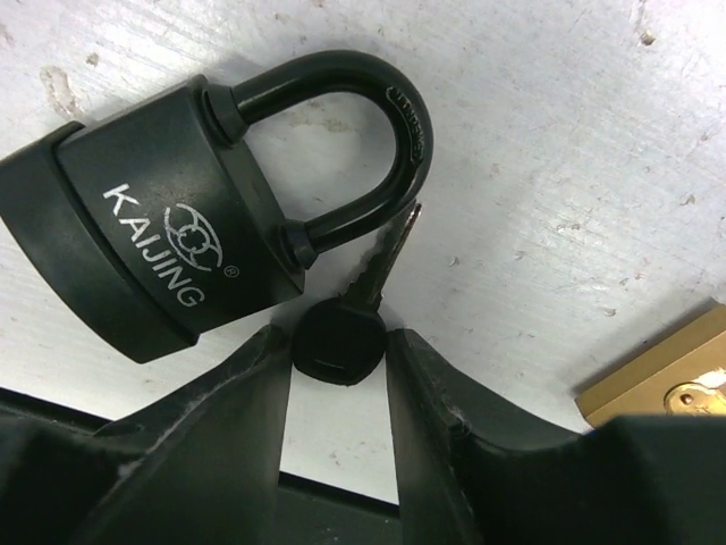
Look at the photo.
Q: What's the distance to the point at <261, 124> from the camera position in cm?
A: Depth: 11.6 centimetres.
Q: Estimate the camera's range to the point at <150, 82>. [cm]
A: About 11.0 centimetres from the camera.
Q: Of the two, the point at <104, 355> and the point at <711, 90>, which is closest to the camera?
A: I'd say the point at <711, 90>.
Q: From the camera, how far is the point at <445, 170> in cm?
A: About 12.3 centimetres.
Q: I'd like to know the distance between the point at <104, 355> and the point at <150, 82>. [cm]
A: I'd say 9.0 centimetres.
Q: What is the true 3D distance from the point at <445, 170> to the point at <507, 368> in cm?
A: 7.1 centimetres
